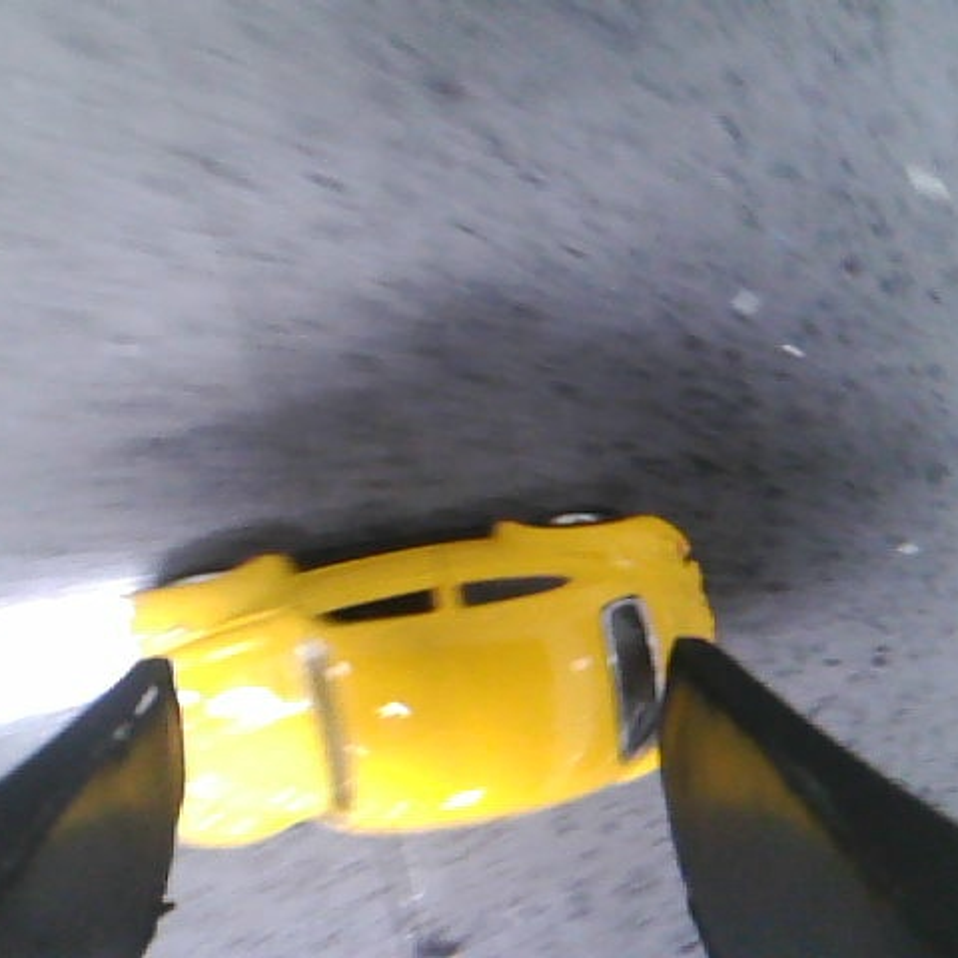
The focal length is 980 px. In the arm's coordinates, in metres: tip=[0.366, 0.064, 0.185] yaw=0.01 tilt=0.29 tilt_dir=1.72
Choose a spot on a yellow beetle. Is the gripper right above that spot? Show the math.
Yellow beetle: at (470, 679)
Where the gripper would land: (448, 659)
Error right in the image: about 0.003 m
Error up in the image: about -0.003 m
Image right, in the arm's axes = (cos(yaw), sin(yaw)) = (cos(0.01), sin(0.01)) = (1.000, 0.010)
Image up, in the arm's axes = (-sin(yaw), cos(yaw)) = (-0.010, 1.000)
Move = error right * image right + error up * image up = 0.003 * (1.000, 0.010) + (-0.003) * (-0.010, 1.000) = (0.003, -0.003) m
Target = tip + move = (0.366, 0.064) + (0.003, -0.003) = (0.369, 0.061) m
Length of the move = sqrt(0.003^2 + (-0.003)^2) = 0.004 m
Lined up (within 0.02 m)? 0.004 < 0.02, so yes
